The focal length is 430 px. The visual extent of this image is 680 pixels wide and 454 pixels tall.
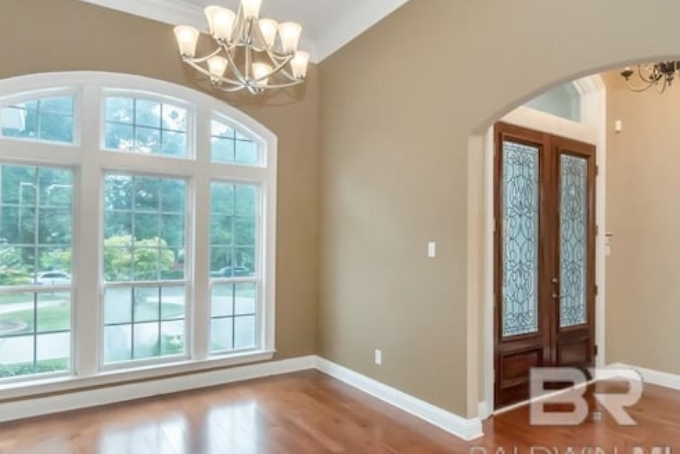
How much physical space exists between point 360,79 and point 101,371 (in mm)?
3679

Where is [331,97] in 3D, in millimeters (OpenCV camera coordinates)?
(-88, -1438, 4847)

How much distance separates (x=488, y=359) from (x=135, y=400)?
3.17m

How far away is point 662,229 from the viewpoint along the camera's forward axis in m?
4.39

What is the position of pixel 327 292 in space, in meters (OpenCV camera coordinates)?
(-0.14, 0.75, 4.84)

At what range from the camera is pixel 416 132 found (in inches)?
144

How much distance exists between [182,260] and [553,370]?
381 centimetres

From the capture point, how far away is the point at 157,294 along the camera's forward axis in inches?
165

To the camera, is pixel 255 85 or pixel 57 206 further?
pixel 57 206

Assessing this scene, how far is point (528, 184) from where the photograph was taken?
3.96 metres

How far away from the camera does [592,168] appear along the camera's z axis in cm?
459

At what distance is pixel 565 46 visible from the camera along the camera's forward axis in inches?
102

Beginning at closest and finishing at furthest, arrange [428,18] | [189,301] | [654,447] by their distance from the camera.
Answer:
[654,447] < [428,18] < [189,301]

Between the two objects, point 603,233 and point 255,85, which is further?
point 603,233

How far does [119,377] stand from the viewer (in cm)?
390

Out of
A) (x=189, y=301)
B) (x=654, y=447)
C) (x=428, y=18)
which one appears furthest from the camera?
(x=189, y=301)

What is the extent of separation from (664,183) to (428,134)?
2788 millimetres

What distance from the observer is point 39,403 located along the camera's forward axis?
11.7 ft

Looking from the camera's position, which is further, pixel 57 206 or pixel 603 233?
pixel 603 233

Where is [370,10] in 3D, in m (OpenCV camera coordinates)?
(0.30, -2.07, 4.18)

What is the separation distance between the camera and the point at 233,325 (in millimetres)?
4576

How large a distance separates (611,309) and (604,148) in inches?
70.2

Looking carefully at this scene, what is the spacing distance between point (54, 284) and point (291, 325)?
230 cm
